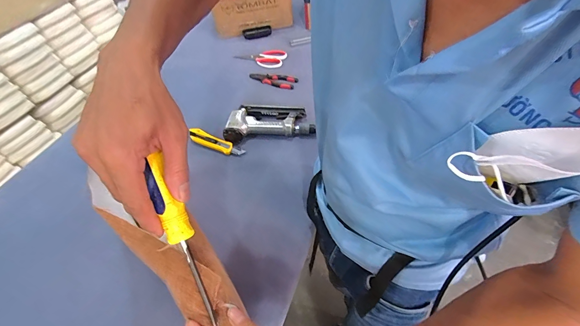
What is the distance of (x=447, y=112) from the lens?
21.4cm

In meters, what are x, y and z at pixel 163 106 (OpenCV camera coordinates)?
(-0.106, -0.047, 0.250)

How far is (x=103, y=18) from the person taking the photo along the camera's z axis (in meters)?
1.54

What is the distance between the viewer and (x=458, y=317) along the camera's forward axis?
26.8 centimetres

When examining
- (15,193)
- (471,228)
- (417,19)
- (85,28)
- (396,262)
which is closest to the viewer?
(417,19)

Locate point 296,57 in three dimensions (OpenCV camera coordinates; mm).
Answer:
(22, -359, 1018)

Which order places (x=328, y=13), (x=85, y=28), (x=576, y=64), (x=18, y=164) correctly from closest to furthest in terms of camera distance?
1. (x=576, y=64)
2. (x=328, y=13)
3. (x=18, y=164)
4. (x=85, y=28)

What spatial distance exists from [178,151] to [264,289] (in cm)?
33.6

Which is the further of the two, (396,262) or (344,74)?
(396,262)

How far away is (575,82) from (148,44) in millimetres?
300

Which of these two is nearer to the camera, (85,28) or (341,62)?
(341,62)

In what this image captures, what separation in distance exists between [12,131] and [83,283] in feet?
3.65

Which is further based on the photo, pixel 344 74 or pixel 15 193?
pixel 15 193

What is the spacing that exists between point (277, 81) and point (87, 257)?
66.4cm

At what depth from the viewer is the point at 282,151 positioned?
746 millimetres

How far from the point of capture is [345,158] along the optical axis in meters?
0.34

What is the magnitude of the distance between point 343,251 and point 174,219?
311 mm

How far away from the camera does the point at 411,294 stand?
461 mm

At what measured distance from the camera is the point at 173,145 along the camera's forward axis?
0.26m

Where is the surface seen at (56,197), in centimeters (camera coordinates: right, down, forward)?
(-53.4, 8.0, 68.4)

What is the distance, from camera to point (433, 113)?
22.2cm

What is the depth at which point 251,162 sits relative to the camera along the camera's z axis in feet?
2.38

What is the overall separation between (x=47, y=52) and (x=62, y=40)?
0.09 metres
